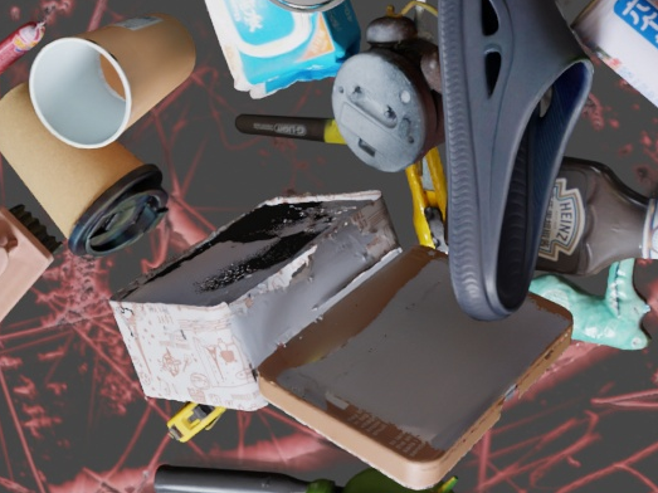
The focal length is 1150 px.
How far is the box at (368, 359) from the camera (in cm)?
76.2
